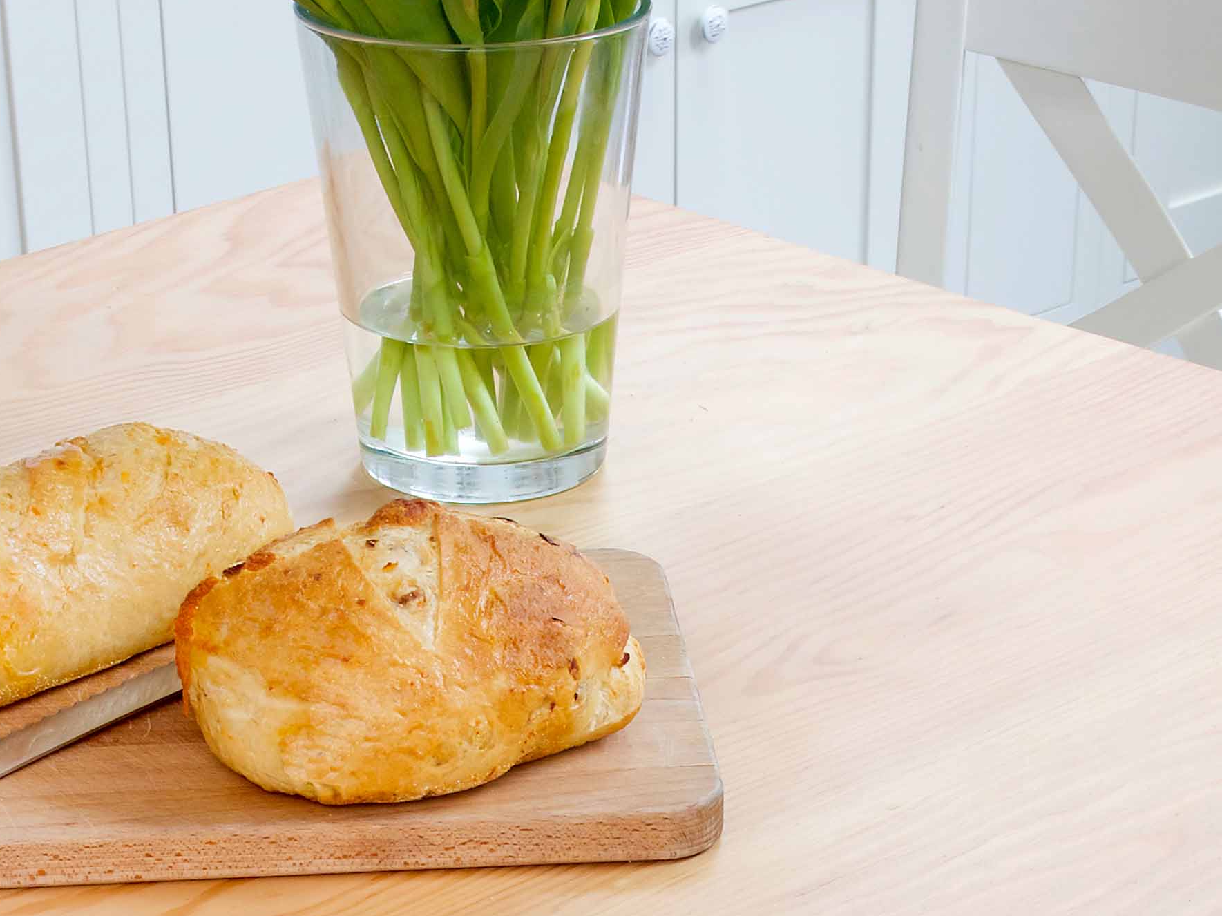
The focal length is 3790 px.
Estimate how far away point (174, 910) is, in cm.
137.0
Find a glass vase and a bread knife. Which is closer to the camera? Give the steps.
Glass vase: pixel (477, 248), depth ≈ 156.9 cm
Bread knife: pixel (34, 741), depth ≈ 141.5 cm
Depths: 141.5 < 156.9
Answer: bread knife
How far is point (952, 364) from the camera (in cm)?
183.2
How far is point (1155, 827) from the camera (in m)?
1.417
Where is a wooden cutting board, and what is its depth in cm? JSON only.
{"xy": [207, 804], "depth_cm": 139.9}
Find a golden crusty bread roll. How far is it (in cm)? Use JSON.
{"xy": [23, 573], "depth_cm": 144.2}
